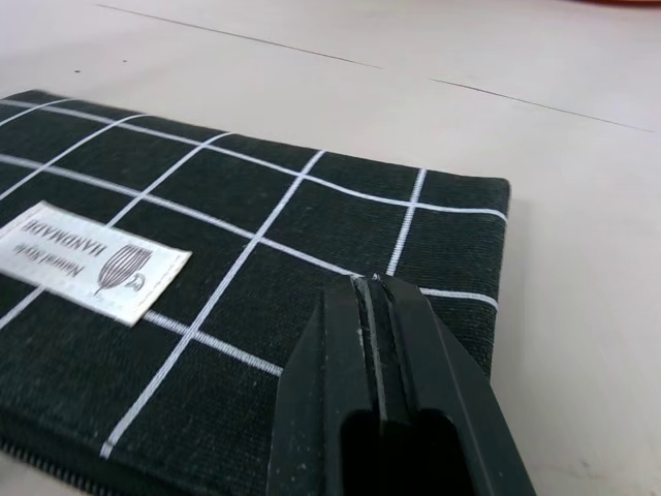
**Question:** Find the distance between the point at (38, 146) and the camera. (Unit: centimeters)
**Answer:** 15.2

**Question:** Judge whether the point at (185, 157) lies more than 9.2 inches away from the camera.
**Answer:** No.

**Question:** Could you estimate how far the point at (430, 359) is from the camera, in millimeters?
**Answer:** 64

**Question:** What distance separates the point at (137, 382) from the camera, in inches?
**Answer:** 3.5

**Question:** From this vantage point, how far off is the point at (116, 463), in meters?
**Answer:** 0.078

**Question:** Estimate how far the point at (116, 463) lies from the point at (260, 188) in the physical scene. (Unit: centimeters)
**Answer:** 8.6

